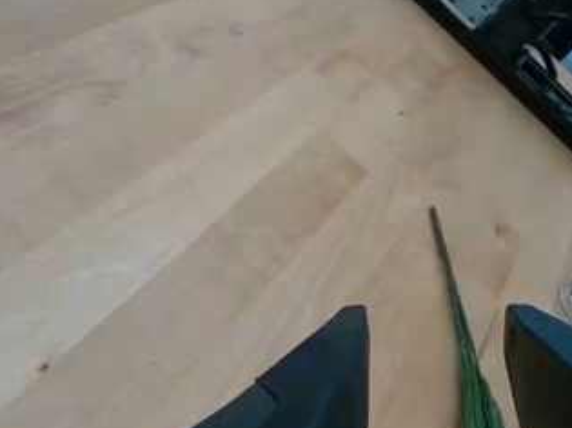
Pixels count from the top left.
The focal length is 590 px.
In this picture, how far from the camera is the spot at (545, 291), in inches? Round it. About 18 inches.
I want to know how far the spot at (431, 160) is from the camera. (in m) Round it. About 0.49 metres.
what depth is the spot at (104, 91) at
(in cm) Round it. About 37 centimetres.
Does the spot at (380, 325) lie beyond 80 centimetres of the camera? No.
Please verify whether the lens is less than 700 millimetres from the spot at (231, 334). Yes.
